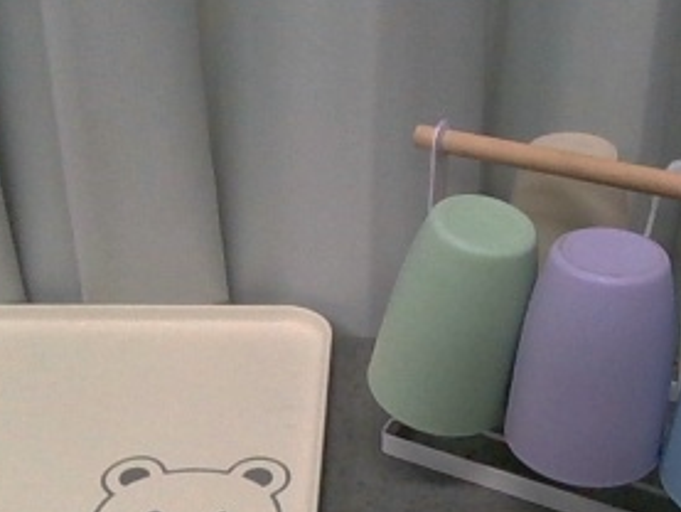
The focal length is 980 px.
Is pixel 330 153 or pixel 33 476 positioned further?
pixel 330 153

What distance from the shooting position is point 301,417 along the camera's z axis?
23.74 inches

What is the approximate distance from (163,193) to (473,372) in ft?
0.89

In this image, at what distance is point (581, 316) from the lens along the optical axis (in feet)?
1.42

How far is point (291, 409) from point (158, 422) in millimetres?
82

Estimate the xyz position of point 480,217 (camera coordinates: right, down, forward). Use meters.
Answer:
(0.068, -0.018, 0.480)

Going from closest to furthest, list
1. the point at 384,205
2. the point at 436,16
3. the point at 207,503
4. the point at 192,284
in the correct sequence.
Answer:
1. the point at 207,503
2. the point at 436,16
3. the point at 384,205
4. the point at 192,284

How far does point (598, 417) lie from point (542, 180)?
15.4 cm

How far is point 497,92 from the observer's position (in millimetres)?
643

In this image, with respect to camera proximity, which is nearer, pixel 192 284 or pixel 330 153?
pixel 330 153

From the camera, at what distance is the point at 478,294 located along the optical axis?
0.46 metres

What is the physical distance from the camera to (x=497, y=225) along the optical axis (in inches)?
18.69

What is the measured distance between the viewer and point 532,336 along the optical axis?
458mm

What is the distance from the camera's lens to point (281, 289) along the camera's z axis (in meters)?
0.71

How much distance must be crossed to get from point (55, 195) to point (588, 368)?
1.310ft

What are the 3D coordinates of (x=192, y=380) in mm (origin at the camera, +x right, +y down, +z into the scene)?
(-96, 82, 639)

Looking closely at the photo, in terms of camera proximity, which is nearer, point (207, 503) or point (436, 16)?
point (207, 503)

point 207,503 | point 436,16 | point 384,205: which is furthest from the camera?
point 384,205

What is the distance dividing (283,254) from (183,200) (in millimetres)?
80

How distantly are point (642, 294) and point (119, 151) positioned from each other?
35.7 centimetres

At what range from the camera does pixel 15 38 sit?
629 mm

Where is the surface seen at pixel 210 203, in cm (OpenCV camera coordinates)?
(-8.8, -3.5, 66.7)

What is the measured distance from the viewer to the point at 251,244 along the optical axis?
0.69m
